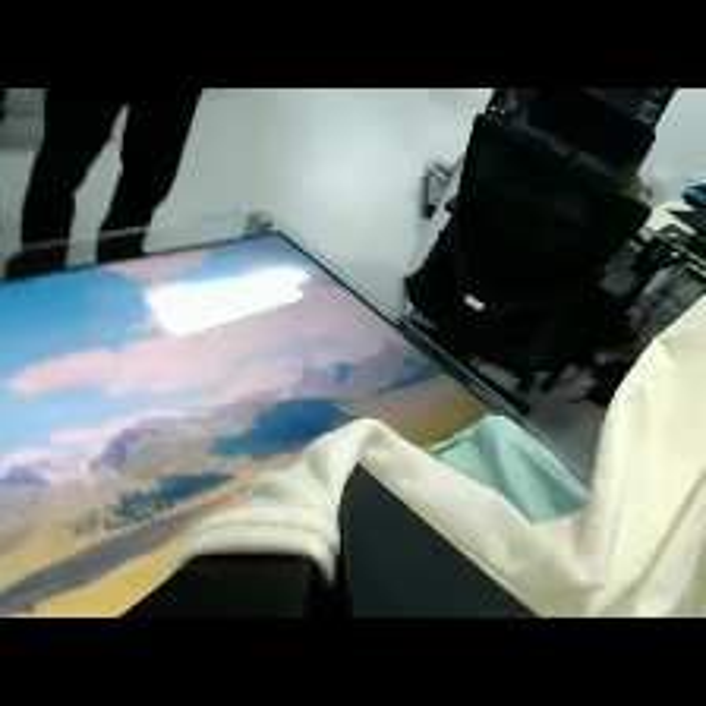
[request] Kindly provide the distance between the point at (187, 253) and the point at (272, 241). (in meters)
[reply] I get 0.208 m.
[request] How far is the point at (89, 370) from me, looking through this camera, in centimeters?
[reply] 106.3 cm from the camera.
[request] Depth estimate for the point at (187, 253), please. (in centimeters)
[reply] 138.1 cm from the camera.
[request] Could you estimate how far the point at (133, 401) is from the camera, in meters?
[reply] Roughly 1.044 m.
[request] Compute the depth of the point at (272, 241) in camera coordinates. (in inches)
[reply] 60.0 in.
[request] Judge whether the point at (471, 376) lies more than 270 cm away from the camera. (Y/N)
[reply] N
